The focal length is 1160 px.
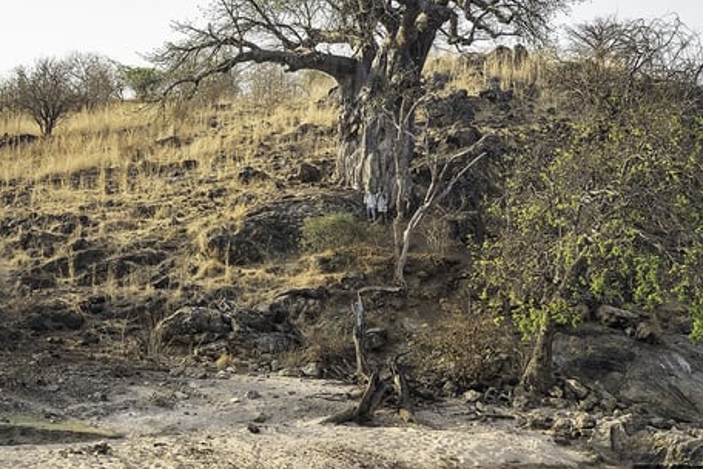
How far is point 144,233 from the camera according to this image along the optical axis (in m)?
39.2

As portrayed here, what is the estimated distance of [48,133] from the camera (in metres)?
51.5

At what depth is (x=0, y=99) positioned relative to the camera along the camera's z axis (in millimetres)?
57689

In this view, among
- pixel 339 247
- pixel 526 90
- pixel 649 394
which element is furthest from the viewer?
pixel 526 90

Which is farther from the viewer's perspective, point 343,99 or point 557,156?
point 343,99

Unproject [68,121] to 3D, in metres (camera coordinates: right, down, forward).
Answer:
(-12.79, -5.14, 53.18)

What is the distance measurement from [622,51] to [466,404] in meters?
15.0

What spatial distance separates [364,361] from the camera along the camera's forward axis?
98.7ft

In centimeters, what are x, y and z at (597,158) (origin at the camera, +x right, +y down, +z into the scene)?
(646, -200, 3007)

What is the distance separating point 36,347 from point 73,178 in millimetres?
15944

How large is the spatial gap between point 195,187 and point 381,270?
1061 centimetres

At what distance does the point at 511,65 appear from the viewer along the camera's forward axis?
48.7 meters

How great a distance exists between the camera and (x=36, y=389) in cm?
2702

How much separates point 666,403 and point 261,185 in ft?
58.2

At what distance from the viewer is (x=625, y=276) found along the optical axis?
3338 centimetres

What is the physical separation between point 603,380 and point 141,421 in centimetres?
1228

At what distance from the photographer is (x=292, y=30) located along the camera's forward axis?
39695mm

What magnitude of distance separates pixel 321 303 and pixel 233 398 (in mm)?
6610

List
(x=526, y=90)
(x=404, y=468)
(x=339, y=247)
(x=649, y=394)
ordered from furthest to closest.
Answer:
(x=526, y=90) → (x=339, y=247) → (x=649, y=394) → (x=404, y=468)

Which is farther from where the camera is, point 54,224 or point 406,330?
point 54,224

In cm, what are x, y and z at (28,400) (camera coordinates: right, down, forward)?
(-717, 368, 2632)

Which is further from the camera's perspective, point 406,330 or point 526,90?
point 526,90

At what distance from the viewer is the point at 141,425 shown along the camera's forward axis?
2576 centimetres
